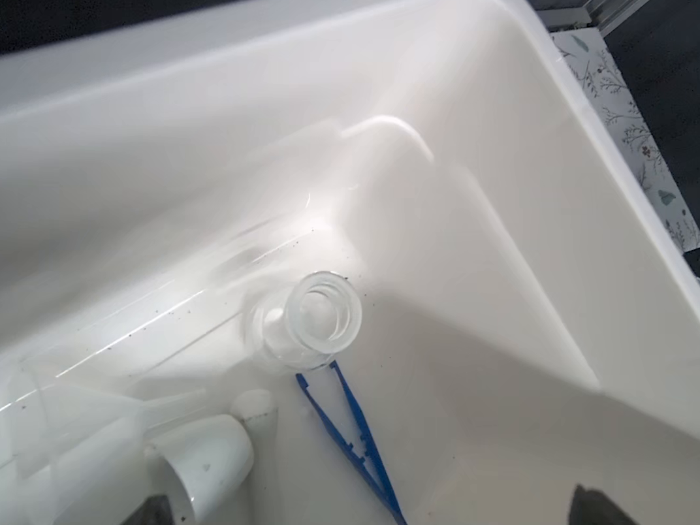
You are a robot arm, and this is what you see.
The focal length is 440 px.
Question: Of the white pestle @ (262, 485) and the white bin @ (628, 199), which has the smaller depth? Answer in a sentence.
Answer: Checking the white pestle @ (262, 485) against the white bin @ (628, 199), the one with less depth is the white bin.

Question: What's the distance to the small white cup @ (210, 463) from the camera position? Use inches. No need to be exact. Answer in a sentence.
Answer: The z-distance from the camera to the small white cup @ (210, 463) is 8 inches.

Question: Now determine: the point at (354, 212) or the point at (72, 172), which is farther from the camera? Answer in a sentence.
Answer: Of the pair the point at (354, 212) and the point at (72, 172), the one farther out is the point at (354, 212).

